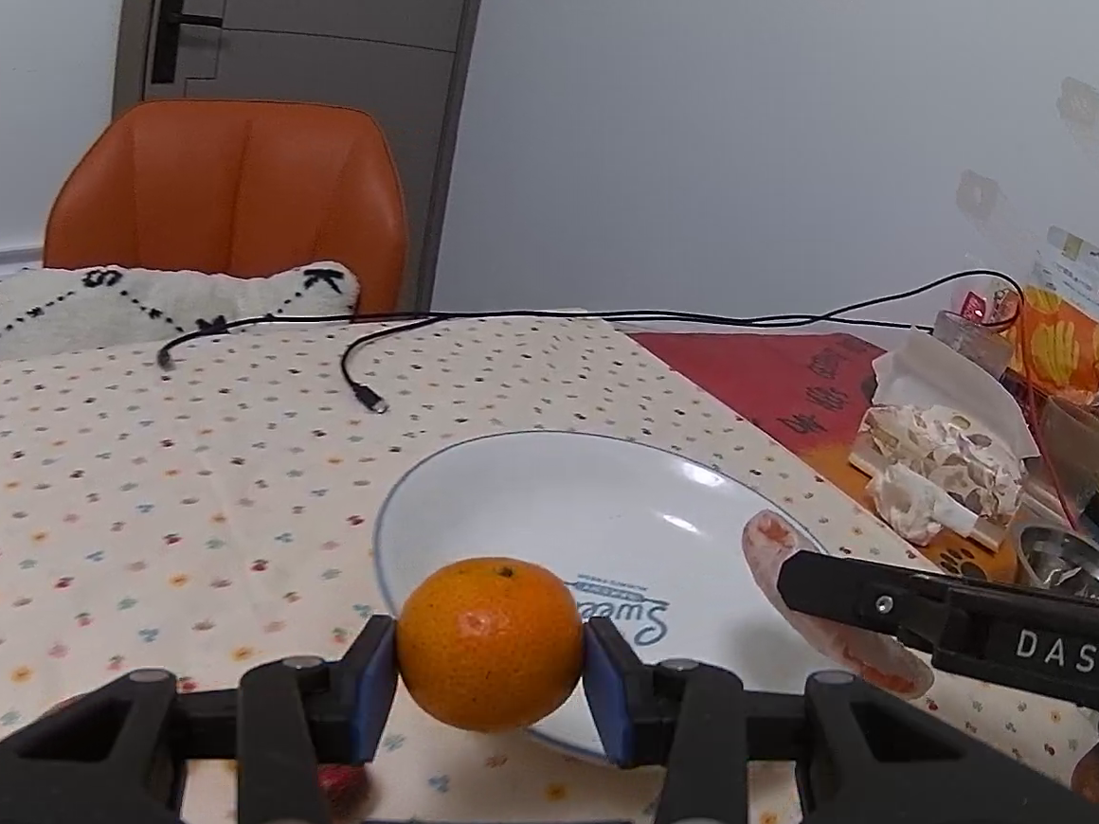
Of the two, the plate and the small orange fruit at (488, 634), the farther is the plate.
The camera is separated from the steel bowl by 36.0cm.
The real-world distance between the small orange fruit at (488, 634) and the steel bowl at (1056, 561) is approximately 43.9cm.
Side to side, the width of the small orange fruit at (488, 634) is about 3.9cm.
